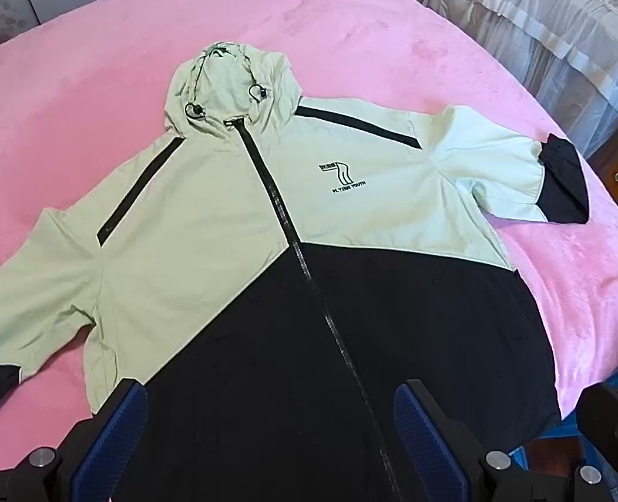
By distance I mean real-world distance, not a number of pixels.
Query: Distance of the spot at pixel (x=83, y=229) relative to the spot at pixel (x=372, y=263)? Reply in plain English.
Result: Just about 14.7 inches.
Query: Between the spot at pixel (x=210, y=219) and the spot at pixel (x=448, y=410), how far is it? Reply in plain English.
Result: Straight line: 13.7 inches.
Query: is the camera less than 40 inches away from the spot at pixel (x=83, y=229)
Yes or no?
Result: Yes
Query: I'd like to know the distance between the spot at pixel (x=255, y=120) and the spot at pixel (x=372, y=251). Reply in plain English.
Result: Close to 10.7 inches.
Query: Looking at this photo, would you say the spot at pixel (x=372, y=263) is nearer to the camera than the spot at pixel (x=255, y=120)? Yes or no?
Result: Yes
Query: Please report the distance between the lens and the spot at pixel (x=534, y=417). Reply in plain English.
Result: The depth is 13.2 inches.
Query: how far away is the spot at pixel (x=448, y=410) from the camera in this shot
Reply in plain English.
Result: I'd say 13.0 inches.
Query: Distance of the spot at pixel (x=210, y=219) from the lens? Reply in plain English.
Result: Around 16.9 inches.
